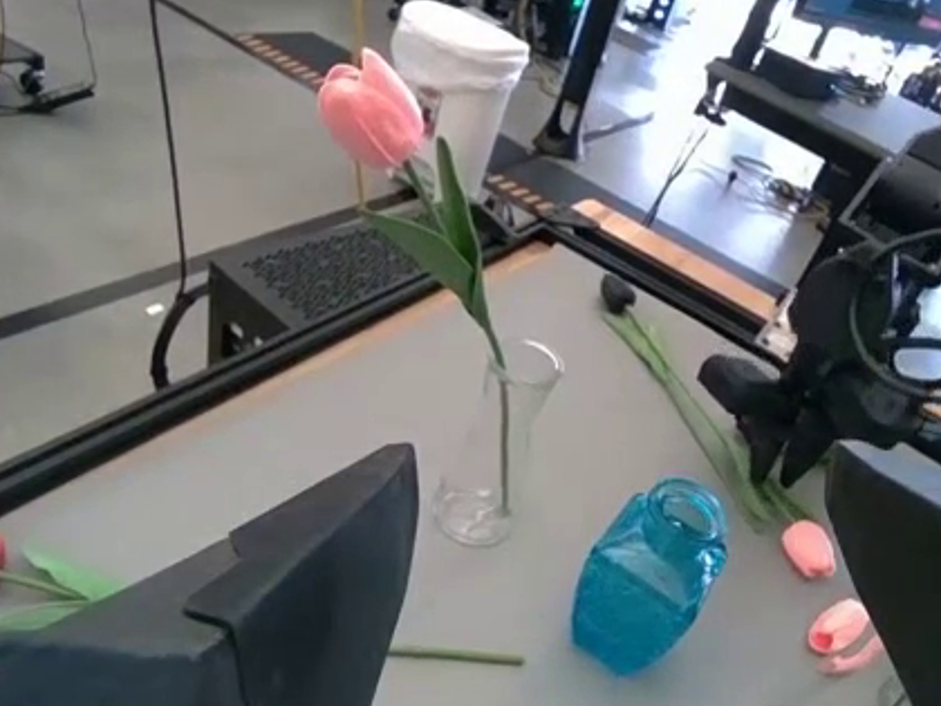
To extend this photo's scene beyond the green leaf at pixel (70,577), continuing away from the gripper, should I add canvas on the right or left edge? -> left
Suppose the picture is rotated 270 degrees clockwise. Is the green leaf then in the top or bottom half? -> bottom
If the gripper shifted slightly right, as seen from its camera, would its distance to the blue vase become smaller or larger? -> smaller
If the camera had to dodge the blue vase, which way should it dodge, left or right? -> left
